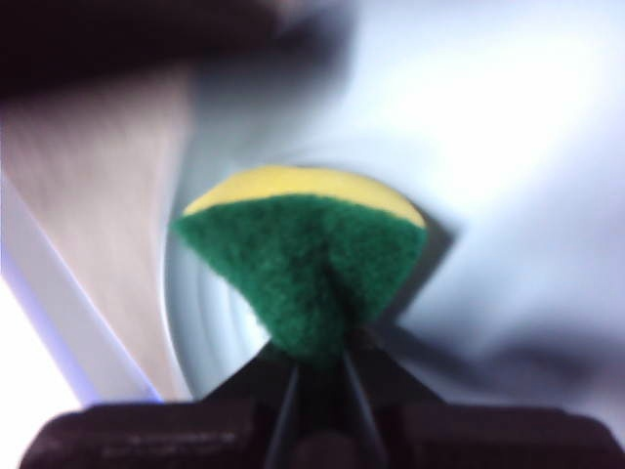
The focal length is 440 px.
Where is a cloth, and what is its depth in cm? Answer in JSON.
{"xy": [304, 265], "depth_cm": 9.9}
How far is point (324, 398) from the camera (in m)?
0.106
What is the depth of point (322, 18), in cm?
11.4
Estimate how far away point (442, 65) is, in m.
0.105
